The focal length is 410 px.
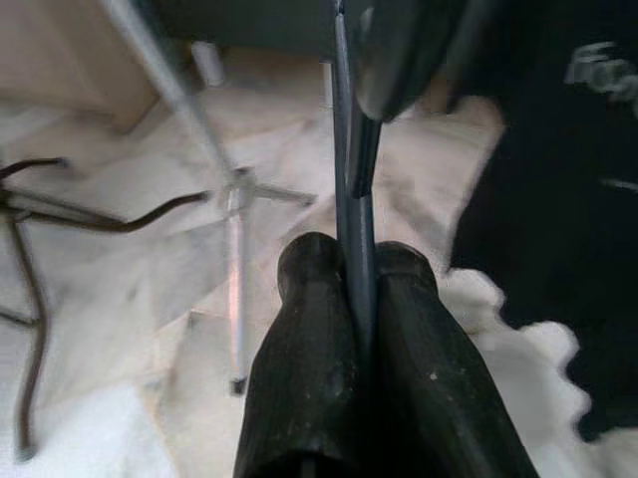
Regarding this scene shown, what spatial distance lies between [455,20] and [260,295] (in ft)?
2.760

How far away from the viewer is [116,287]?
893 mm

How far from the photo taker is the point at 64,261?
94.1cm

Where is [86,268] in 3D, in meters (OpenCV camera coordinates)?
(-0.545, 0.064, 0.927)

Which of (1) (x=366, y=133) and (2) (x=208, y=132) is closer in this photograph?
(1) (x=366, y=133)

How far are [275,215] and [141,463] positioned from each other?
0.562 metres

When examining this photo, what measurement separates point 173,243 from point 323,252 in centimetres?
92.9

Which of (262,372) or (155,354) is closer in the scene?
(262,372)

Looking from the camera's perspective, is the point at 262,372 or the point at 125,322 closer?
the point at 262,372

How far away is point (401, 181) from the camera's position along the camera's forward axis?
3.306ft

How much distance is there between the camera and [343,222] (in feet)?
0.281

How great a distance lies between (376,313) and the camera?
0.246 feet

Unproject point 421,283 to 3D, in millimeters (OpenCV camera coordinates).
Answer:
(19, 8, 79)

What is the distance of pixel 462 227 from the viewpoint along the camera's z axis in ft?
2.116

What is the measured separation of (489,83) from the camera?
44.4 cm

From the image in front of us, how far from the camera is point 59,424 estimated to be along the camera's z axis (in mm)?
748

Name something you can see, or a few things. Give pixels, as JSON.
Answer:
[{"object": "dark hanger", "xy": [351, 189]}]

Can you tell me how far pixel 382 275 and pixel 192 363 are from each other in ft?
2.607
